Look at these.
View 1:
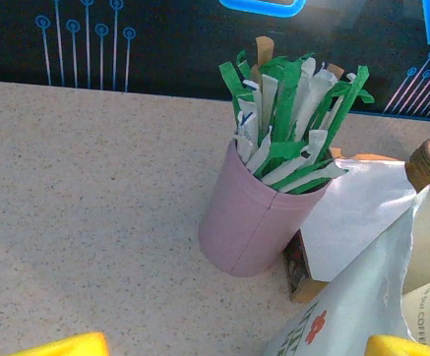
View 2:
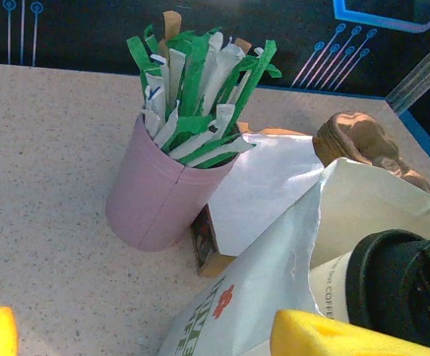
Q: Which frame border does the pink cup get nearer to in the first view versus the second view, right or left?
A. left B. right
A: B
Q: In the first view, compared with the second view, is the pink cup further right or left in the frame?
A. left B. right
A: B
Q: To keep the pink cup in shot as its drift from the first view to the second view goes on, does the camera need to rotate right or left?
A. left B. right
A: A
